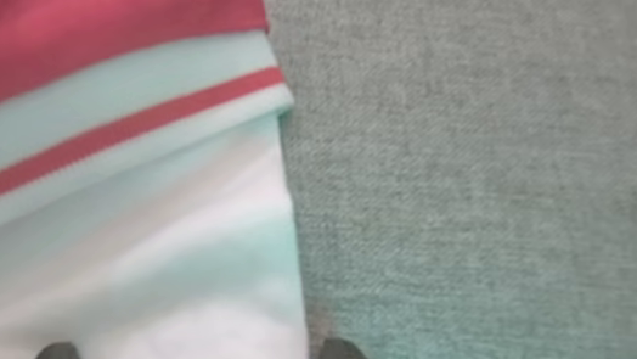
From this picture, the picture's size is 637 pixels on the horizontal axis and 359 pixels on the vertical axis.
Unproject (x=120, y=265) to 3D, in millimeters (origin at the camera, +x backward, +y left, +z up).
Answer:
(-98, 33, -14)

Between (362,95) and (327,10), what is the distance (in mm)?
24

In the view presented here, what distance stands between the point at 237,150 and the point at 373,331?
0.042 m

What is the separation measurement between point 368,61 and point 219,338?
69mm

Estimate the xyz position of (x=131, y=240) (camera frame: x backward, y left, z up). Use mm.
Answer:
(-102, 32, -10)

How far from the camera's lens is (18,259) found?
0.095 metres

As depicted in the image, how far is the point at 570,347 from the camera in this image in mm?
111

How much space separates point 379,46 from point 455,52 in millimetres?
16

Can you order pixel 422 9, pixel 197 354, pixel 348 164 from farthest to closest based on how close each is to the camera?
pixel 422 9 > pixel 348 164 > pixel 197 354

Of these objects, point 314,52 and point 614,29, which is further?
point 614,29

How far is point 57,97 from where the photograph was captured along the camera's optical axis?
94 mm

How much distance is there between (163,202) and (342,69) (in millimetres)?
50

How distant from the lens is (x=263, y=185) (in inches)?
4.42

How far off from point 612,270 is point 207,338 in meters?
0.076

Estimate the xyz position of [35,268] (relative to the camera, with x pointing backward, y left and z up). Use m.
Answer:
(-0.095, 0.048, -0.014)

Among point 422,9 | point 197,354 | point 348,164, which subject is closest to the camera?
point 197,354

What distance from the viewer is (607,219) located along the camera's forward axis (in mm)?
127

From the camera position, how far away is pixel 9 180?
9.0 centimetres

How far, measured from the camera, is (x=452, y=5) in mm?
152

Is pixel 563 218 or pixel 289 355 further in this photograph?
pixel 563 218

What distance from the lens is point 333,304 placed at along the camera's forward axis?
0.349 feet

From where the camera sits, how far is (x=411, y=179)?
0.124 metres
